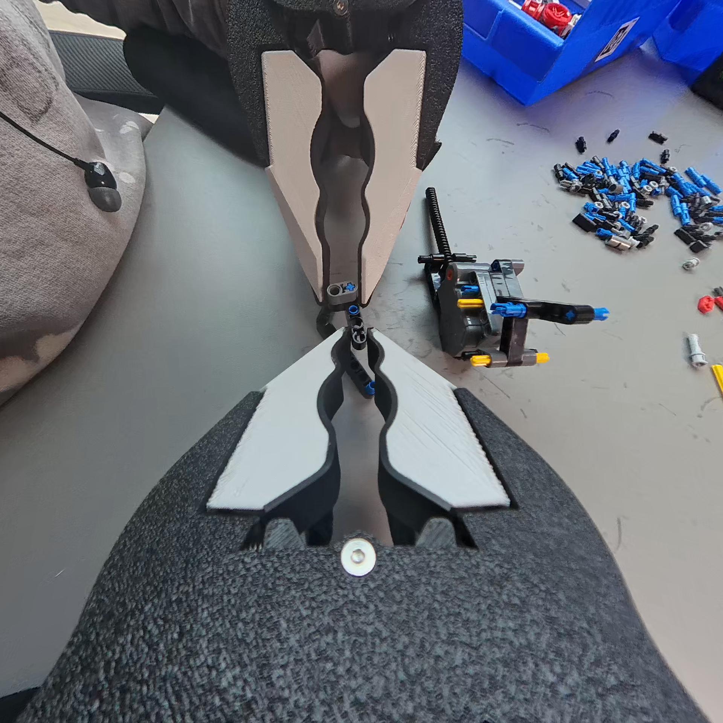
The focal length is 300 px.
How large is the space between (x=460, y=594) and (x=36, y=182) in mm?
213

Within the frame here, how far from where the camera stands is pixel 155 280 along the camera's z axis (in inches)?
6.91

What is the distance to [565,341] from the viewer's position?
8.04 inches

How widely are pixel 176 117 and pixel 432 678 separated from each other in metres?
0.324

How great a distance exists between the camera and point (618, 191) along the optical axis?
0.261 meters

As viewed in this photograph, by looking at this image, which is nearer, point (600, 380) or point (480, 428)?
point (480, 428)

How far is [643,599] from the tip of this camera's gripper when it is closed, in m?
0.196

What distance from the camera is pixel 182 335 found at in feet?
0.547

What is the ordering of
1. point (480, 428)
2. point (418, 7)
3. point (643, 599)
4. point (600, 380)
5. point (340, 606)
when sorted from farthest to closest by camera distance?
point (600, 380), point (643, 599), point (418, 7), point (480, 428), point (340, 606)

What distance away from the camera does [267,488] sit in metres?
0.067

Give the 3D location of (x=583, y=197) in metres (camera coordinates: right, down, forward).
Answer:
(0.191, -0.141, 0.262)

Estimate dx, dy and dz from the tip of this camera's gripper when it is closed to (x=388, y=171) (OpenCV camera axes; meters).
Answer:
(0.012, -0.069, -0.020)

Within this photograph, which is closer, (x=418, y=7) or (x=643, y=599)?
(x=418, y=7)

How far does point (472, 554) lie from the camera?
0.171 feet

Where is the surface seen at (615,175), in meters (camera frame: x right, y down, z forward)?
(0.230, -0.169, 0.275)

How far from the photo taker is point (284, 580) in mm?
49

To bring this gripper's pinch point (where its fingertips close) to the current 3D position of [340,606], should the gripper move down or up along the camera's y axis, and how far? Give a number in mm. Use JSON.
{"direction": "down", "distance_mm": 51}

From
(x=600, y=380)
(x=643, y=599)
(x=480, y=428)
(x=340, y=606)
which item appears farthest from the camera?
(x=600, y=380)

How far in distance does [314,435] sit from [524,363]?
0.113 meters

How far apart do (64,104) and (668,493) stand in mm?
378

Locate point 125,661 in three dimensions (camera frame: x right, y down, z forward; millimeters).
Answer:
(-32, 40, 41)

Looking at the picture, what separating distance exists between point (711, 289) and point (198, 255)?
1.268 ft

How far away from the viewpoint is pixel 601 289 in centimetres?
22.6

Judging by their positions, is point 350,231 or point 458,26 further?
point 350,231

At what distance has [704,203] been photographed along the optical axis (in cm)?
27.6

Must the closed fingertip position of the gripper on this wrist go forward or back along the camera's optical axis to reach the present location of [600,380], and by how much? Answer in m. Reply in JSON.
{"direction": "forward", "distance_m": 0.045}

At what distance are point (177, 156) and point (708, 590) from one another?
1.346 feet
